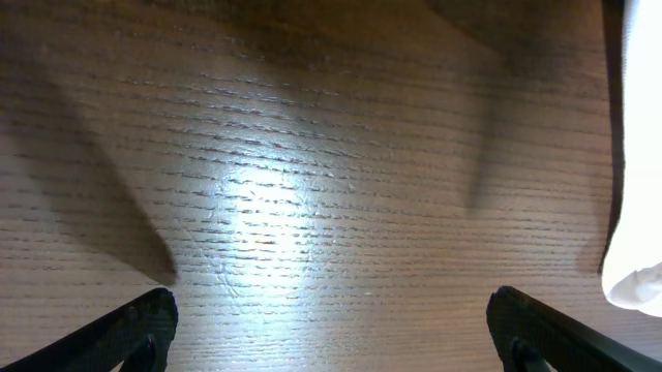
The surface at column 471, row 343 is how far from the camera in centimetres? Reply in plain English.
16.0 cm or so.
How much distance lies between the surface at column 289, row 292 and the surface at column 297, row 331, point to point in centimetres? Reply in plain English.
Estimated: 2.3 cm.
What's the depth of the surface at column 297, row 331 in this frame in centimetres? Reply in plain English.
12.7 cm.
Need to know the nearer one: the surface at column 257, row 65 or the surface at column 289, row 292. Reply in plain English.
The surface at column 257, row 65 is nearer.
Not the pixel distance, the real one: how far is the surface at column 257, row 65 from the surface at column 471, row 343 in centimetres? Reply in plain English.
The distance is about 15.8 cm.
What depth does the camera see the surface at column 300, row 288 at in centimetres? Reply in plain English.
Estimated at 11.4 cm.
